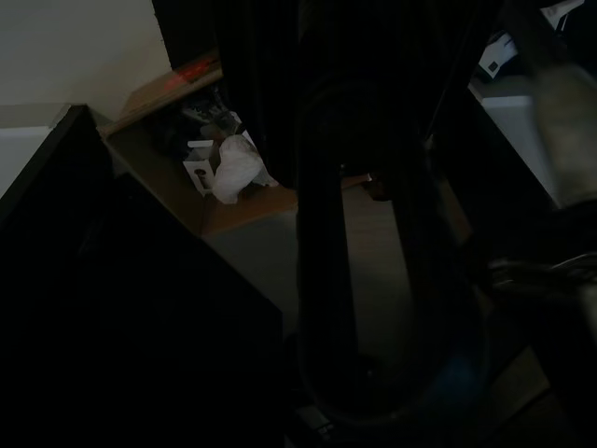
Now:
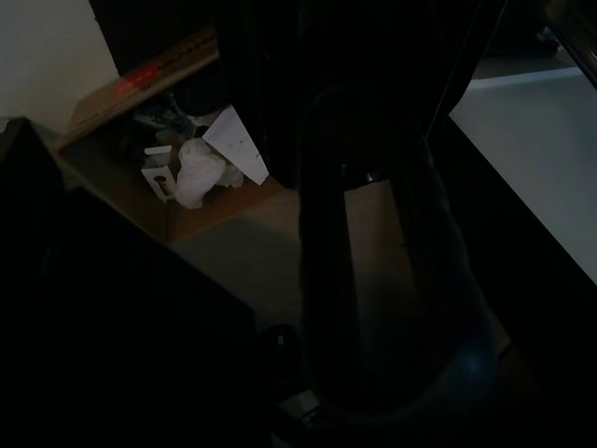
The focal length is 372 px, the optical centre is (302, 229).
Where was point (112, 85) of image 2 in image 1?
[164, 78]
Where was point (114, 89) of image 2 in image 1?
[165, 81]
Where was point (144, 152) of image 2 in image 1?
[187, 145]
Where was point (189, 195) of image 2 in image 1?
[226, 190]
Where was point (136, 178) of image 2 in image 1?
[178, 170]
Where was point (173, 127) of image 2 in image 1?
[216, 122]
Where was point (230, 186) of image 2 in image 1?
[267, 185]
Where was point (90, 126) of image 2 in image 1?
[138, 115]
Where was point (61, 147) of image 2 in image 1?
[110, 133]
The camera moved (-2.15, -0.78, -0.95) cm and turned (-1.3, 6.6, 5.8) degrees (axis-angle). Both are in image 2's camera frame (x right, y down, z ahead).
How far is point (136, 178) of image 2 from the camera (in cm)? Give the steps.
Same point in image 1: (178, 170)
Lens distortion: small
Corrected for the turn = (178, 170) rotated by (1.3, -6.6, -5.8) degrees = (122, 174)
Shift in x = 122 − 136 = -14 px
Pixels from centre = 122 − 302 = -180 px
Depth = (focal length × move right − pixels from centre × move ahead) ÷ shift = (372 × (-2.15) − (-180) × (-0.95)) ÷ (-14) = (-799.8 − 171) ÷ (-14) = -970.8 ÷ (-14) = 69.3 cm
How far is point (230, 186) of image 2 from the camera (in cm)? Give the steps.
Same point in image 1: (267, 185)
Lens distortion: small
Corrected for the turn = (267, 185) rotated by (1.3, -6.6, -5.8) degrees = (218, 182)
Shift in x = 218 − 230 = -12 px
Pixels from centre = 218 − 302 = -84 px
Depth = (focal length × move right − pixels from centre × move ahead) ÷ shift = (372 × (-2.15) − (-84) × (-0.95)) ÷ (-12) = (-799.8 − 79.8) ÷ (-12) = -879.6 ÷ (-12) = 73.3 cm
